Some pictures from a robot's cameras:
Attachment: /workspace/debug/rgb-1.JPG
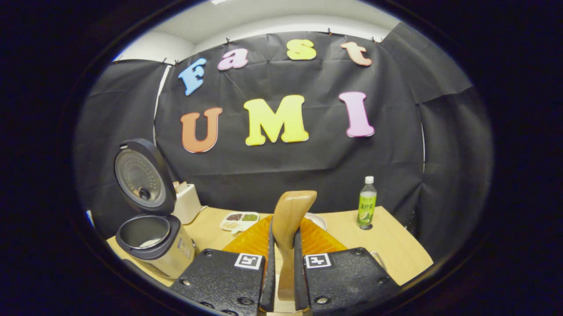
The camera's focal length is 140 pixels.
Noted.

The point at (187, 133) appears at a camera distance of 782 millimetres.
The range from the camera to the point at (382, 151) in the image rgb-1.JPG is 686 millimetres.
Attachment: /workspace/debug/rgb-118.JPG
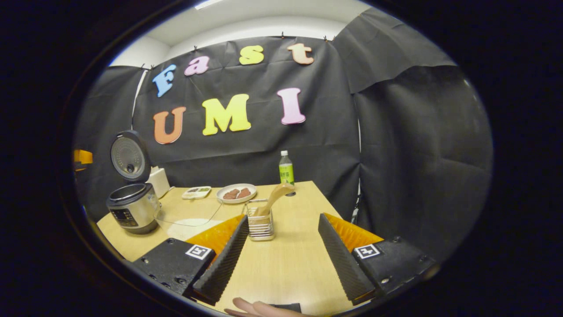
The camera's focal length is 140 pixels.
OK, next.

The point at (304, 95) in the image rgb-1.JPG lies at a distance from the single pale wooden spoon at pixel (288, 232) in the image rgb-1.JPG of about 839 millimetres.
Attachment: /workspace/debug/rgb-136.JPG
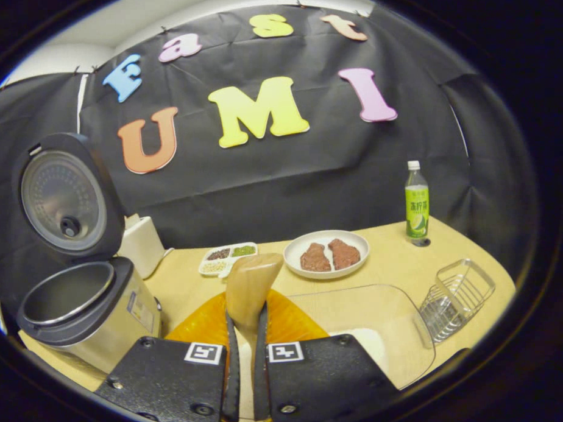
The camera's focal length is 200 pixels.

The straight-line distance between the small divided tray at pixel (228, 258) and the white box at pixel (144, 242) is 272 millimetres.
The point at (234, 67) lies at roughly 611 millimetres from the camera.
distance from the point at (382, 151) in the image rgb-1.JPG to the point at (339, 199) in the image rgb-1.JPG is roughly 421 millimetres
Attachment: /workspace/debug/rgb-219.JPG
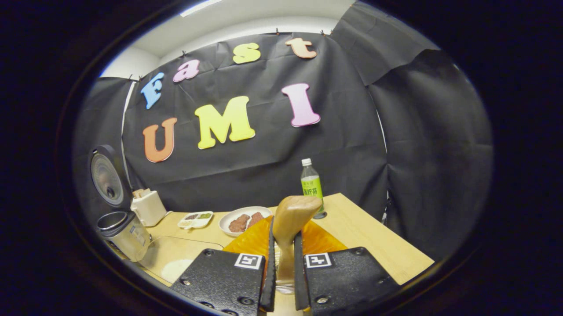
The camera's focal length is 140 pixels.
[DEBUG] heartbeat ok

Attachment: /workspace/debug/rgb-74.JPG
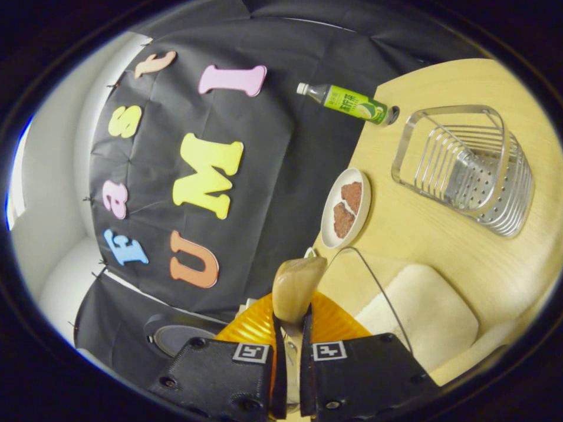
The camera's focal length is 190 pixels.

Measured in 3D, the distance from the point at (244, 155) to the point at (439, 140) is 683 millimetres.
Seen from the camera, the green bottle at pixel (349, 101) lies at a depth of 315 millimetres.
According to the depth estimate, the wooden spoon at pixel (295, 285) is 94 millimetres from the camera.
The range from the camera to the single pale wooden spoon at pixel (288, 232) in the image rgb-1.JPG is 94 millimetres.
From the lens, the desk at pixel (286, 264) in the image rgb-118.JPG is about 235 millimetres away.
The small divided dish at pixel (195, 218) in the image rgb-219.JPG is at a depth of 510 millimetres.
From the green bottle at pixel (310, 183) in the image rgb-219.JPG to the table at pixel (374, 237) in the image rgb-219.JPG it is 275 millimetres.
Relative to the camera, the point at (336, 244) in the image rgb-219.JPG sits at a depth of 78 millimetres.
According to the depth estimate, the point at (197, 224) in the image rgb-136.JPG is 760 millimetres from the camera.
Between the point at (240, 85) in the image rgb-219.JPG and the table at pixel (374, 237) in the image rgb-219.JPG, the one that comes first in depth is the table at pixel (374, 237) in the image rgb-219.JPG.
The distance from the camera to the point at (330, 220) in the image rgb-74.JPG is 518 millimetres.
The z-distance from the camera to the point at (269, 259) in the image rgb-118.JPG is 254 millimetres.
